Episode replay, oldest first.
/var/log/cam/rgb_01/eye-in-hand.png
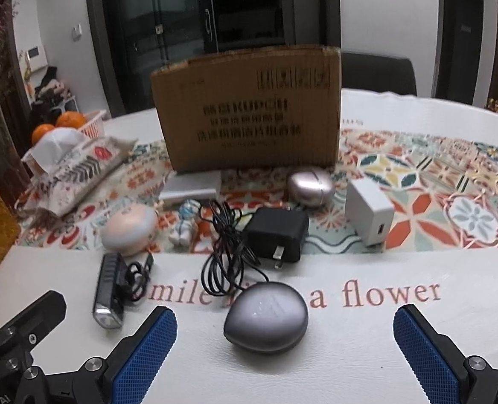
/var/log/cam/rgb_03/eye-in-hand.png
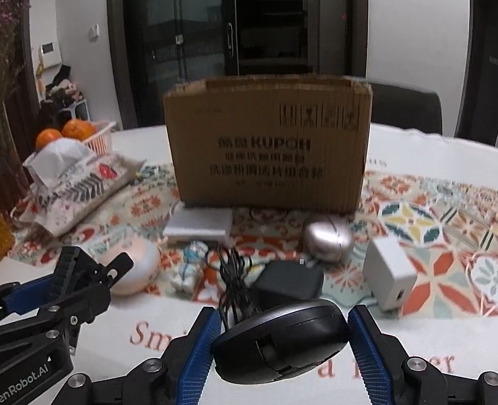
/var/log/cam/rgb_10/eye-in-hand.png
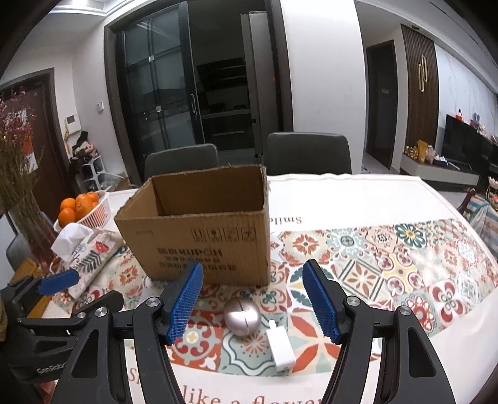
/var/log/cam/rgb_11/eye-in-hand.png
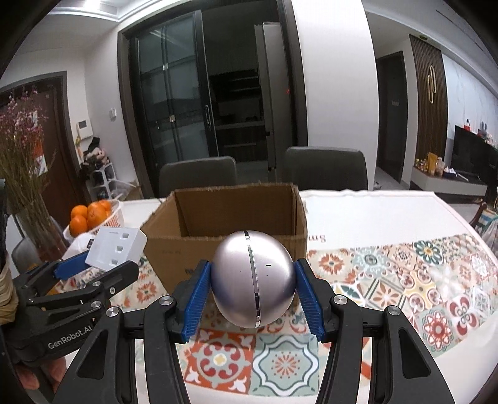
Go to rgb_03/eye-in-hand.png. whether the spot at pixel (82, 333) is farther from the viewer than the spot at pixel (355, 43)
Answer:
Nope.
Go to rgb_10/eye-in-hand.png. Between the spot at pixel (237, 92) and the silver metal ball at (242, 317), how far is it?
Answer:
3405 mm.
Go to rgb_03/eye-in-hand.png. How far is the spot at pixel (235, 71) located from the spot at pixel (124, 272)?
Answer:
1563 mm.
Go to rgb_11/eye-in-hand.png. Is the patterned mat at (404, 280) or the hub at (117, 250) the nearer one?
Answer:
The hub.
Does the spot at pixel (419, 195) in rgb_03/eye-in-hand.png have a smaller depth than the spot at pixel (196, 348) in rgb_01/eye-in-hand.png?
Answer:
Nope.
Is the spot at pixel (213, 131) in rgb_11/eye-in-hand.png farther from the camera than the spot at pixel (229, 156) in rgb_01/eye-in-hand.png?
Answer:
Yep.
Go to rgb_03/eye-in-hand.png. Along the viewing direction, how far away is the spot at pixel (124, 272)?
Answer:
170 mm.
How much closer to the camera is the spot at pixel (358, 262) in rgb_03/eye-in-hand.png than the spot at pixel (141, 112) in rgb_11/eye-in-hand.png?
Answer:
1110 mm.
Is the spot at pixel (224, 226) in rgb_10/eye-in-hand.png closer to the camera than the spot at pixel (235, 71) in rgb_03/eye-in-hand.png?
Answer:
Yep.
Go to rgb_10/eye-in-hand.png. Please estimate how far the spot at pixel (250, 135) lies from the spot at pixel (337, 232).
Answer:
3075 mm.
